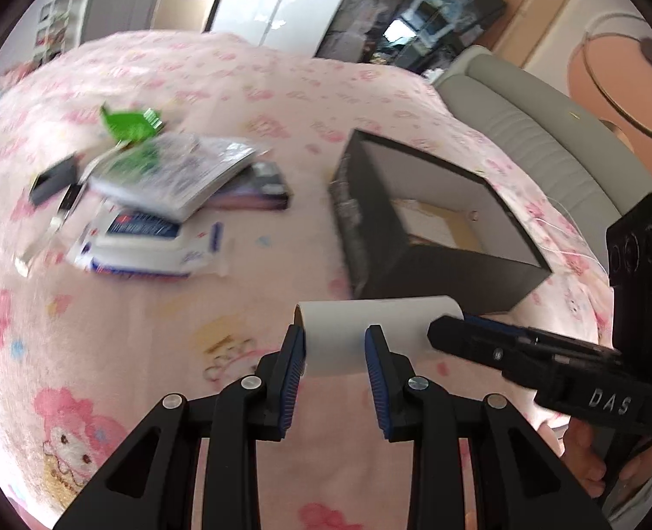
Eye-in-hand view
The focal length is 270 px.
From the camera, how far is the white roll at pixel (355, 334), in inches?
5 inches
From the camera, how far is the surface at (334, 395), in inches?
8 inches
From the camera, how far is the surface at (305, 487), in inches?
6 inches
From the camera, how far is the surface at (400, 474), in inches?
7 inches
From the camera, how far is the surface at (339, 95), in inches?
29 inches
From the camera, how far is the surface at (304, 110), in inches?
22 inches
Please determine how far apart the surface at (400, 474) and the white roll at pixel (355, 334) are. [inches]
6 inches
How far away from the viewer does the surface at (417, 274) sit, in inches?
9 inches
